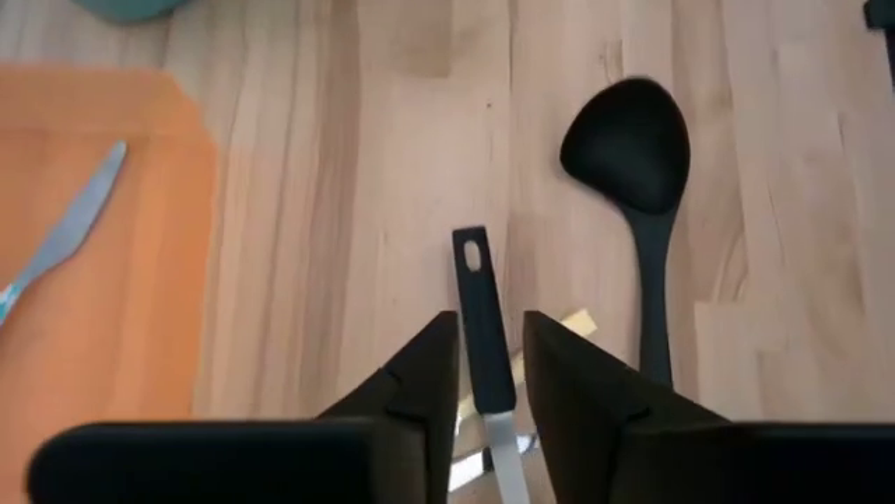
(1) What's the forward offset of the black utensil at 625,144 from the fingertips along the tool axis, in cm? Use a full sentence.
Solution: The along-axis distance from the fingertips to the black utensil at 625,144 works out to 21.9 centimetres.
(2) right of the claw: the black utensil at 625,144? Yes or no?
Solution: Yes
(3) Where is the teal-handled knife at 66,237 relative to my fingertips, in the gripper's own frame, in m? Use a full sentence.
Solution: Measured from the fingertips in the gripper frame, the teal-handled knife at 66,237 lies 0.264 metres to the left, 0.033 metres down and 0.183 metres forward.
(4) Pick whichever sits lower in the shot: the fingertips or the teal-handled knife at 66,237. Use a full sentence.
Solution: In the shot, the fingertips appear lower than the teal-handled knife at 66,237.
